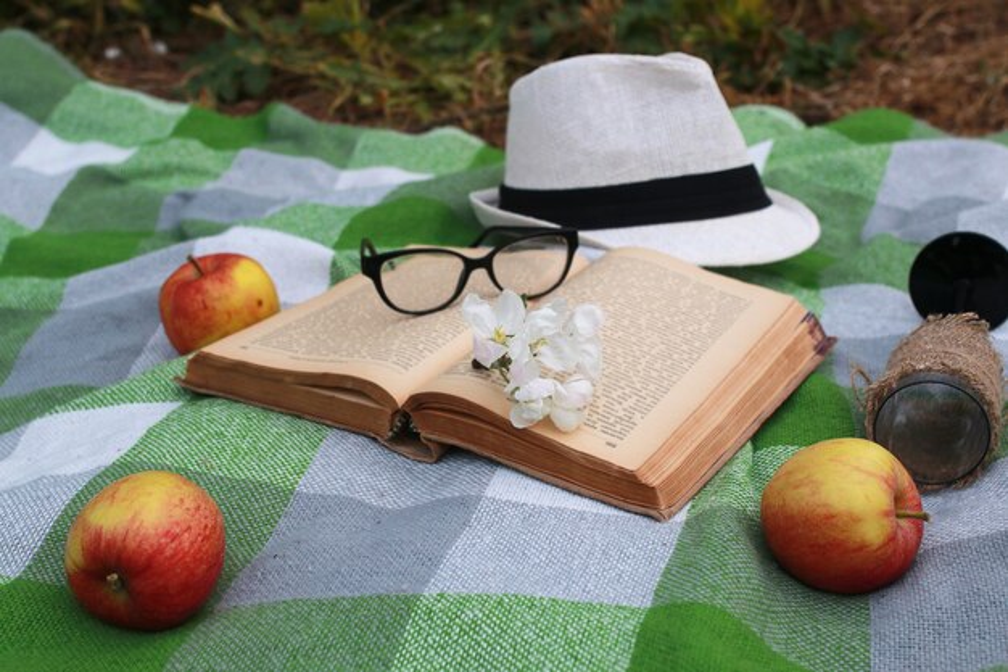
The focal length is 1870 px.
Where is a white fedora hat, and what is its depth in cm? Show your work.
Position in the image: (640, 163)
Edge pixels: (508, 118), (817, 224)
Span in the image = √((817 - 508)² + (224 - 118)²) = 327 px
True span ≈ 18.6 cm
Distance = focal length · true span / span in the image = 1870 · 18.6 / 327 = 106.4 cm
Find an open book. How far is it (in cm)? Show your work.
Position in the image: (630, 423)
Edge pixels: (185, 374), (804, 374)
Span in the image = 804 - 185 = 619 px
True span ≈ 28.8 cm
Distance = focal length · true span / span in the image = 1870 · 28.8 / 619 = 87.0 cm
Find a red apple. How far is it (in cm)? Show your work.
Position in the image: (842, 516)
Edge pixels: (764, 493), (920, 539)
Span in the image = √((920 - 764)² + (539 - 493)²) = 163 px
True span ≈ 6.7 cm
Distance = focal length · true span / span in the image = 1870 · 6.7 / 163 = 76.9 cm
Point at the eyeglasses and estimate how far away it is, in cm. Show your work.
Position in the image: (454, 268)
Edge pixels: (372, 281), (574, 252)
Span in the image = √((574 - 372)² + (281 - 252)²) = 204 px
True span ≈ 10.5 cm
Distance = focal length · true span / span in the image = 1870 · 10.5 / 204 = 96.2 cm
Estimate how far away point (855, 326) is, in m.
1.006
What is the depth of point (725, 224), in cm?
106.3
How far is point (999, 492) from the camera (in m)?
0.816
